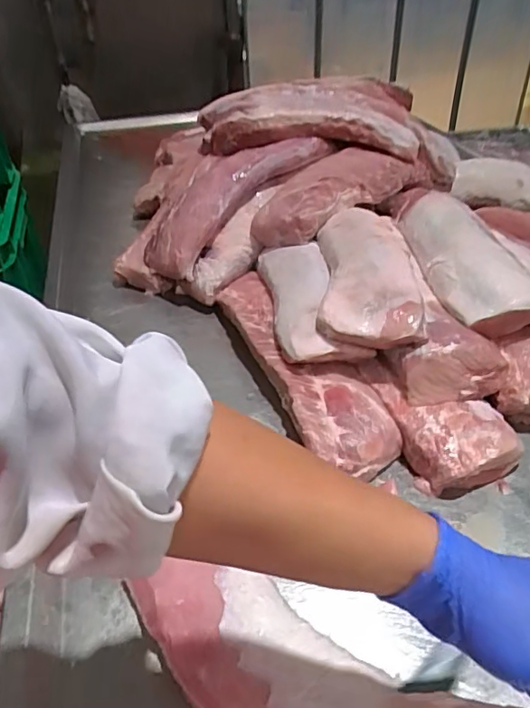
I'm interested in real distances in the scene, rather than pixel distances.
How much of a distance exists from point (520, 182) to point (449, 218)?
1.651ft

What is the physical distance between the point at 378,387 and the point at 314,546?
45.0 centimetres

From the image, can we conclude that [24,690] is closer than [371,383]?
Yes

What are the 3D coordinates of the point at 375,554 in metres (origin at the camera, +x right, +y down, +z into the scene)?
(0.059, 0.107, 0.291)

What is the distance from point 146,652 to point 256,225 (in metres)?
0.677

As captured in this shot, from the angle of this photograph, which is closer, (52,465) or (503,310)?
(52,465)

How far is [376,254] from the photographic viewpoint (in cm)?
77.2

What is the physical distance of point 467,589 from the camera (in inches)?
11.54

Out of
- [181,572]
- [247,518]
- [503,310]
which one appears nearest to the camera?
[247,518]

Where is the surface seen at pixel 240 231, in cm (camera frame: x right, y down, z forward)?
(-4.4, -21.8, 97.0)

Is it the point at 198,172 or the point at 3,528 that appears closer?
the point at 3,528

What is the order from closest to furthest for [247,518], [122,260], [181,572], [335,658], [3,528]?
[3,528] → [247,518] → [335,658] → [181,572] → [122,260]

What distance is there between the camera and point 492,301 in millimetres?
697

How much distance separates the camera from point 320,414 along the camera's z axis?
2.228 feet

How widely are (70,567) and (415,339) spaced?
20.44 inches

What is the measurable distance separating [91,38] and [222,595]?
2.533 m

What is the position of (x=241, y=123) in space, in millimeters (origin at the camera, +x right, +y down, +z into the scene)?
(-44, -441, 1043)

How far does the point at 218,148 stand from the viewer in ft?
3.572

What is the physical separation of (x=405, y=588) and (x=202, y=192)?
0.813 metres

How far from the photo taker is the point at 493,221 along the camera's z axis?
102.8cm

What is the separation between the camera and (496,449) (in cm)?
62.9

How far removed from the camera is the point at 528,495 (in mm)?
640

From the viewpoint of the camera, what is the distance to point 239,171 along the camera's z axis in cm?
96.6
